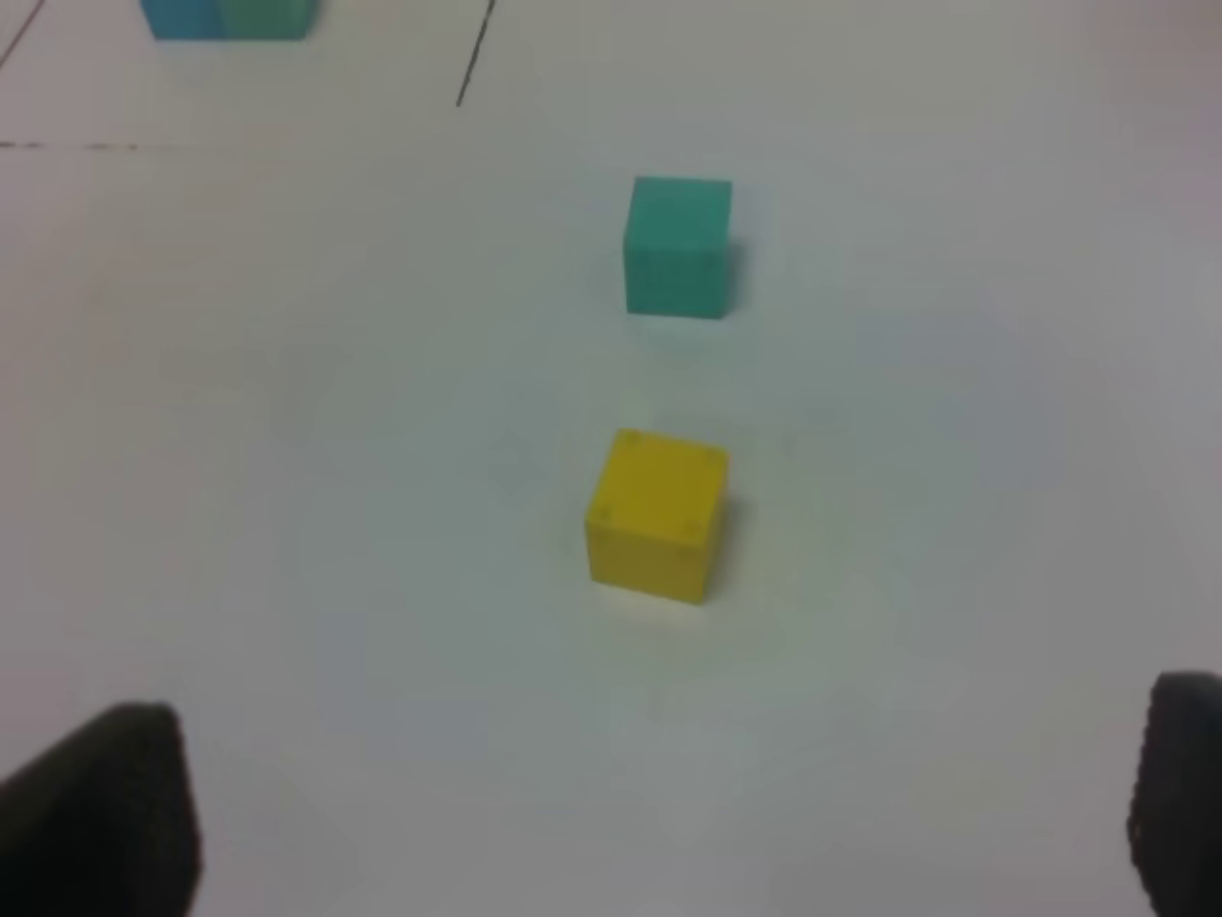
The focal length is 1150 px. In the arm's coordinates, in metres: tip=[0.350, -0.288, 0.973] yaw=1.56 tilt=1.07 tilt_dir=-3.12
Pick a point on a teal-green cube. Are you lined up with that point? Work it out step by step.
Teal-green cube: at (678, 247)
Where the gripper would land, going straight down: below the image
Error right in the image ≈ 0.014 m
Error up in the image ≈ 0.303 m
Image right, in the arm's axes = (cos(yaw), sin(yaw)) = (cos(1.56), sin(1.56)) = (0.011, 1.000)
Image up, in the arm's axes = (-sin(yaw), cos(yaw)) = (-1.000, 0.011)
Move = error right × image right + error up × image up = 0.014 × (0.011, 1.000) + 0.303 × (-1.000, 0.011) = (-0.303, 0.017) m
Target = tip + move = (0.350, -0.288) + (-0.303, 0.017) = (0.047, -0.271) m
Length of the move = √((-0.303)² + 0.017²) = 0.303 m
Lined up (within 0.02 m)? 0.303 ≥ 0.02, so no
